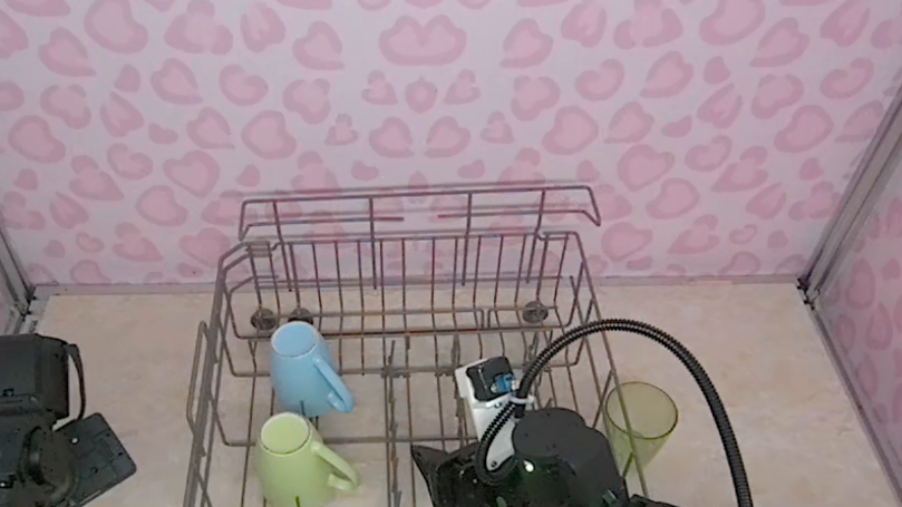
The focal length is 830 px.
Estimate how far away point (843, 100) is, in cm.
104.2
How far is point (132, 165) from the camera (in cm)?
110.1
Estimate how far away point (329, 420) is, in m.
1.049
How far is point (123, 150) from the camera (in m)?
1.085
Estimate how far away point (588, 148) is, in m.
1.094
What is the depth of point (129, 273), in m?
1.238
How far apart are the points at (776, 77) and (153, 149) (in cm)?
78.8
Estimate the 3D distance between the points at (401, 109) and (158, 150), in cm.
32.2
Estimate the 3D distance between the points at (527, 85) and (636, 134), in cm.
16.8
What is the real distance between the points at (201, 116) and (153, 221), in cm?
18.6
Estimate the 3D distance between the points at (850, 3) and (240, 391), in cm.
85.7
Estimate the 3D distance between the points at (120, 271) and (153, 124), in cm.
25.9
